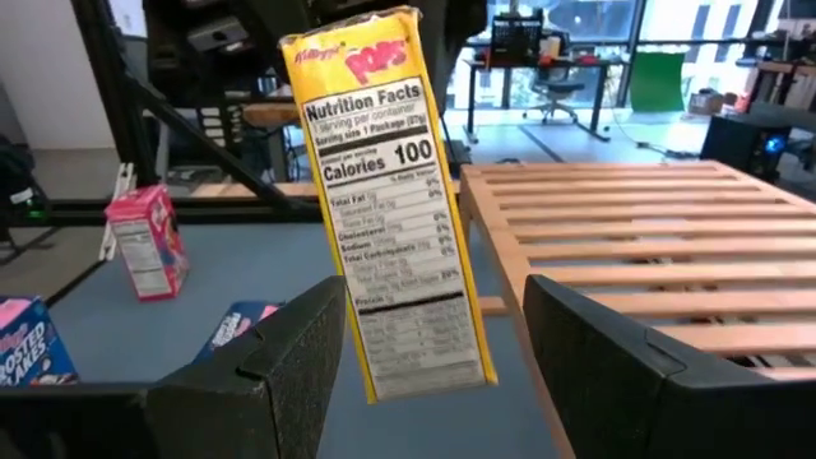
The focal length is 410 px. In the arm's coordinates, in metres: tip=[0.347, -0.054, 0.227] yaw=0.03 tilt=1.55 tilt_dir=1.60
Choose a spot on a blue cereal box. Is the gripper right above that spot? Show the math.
Blue cereal box: pixel (247, 313)
Going straight down, the gripper lands: below the image
Gap right in the image ~ -0.113 m
Gap up in the image ~ 0.136 m
Image right, in the arm's axes = (cos(yaw), sin(yaw)) = (cos(0.03), sin(0.03)) = (1.000, 0.030)
Image up, in the arm's axes = (-sin(yaw), cos(yaw)) = (-0.030, 1.000)
Move = gap right * image right + gap up * image up = -0.113 * (1.000, 0.030) + 0.136 * (-0.030, 1.000) = (-0.117, 0.133) m
Target = tip + move = (0.347, -0.054) + (-0.117, 0.133) = (0.230, 0.079) m
Distance to move = sqrt((-0.117)**2 + 0.133**2) = 0.177 m
Lined up (within 0.02 m)? 0.177 >= 0.02, so no
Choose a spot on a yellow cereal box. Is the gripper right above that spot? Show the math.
Yellow cereal box: pixel (355, 64)
Going straight down, the gripper lands: below the image
Gap right in the image ~ -0.026 m
Gap up in the image ~ 0.034 m
Image right, in the arm's axes = (cos(yaw), sin(yaw)) = (cos(0.03), sin(0.03)) = (1.000, 0.030)
Image up, in the arm's axes = (-sin(yaw), cos(yaw)) = (-0.030, 1.000)
Move = gap right * image right + gap up * image up = -0.026 * (1.000, 0.030) + 0.034 * (-0.030, 1.000) = (-0.027, 0.033) m
Target = tip + move = (0.347, -0.054) + (-0.027, 0.033) = (0.320, -0.021) m
Distance to move = sqrt((-0.027)**2 + 0.033**2) = 0.043 m
Lined up (within 0.02 m)? 0.043 >= 0.02, so no
